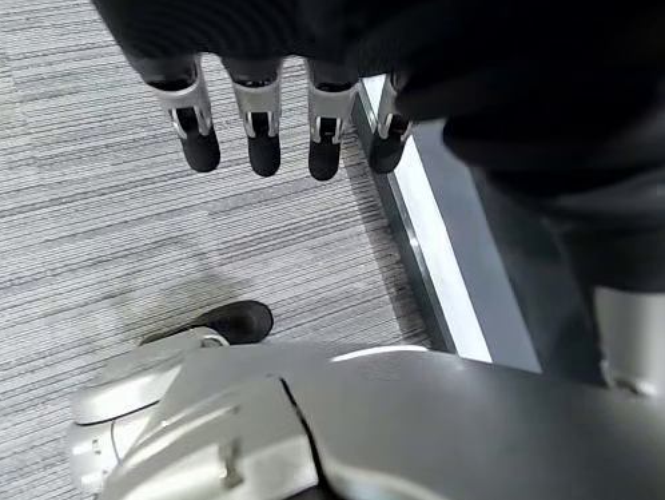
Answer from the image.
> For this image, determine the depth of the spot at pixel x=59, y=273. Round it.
0.54 m.
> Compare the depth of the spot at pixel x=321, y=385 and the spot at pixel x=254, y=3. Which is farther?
The spot at pixel x=321, y=385.
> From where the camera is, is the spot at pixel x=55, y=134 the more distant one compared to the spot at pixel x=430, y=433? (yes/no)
Yes.
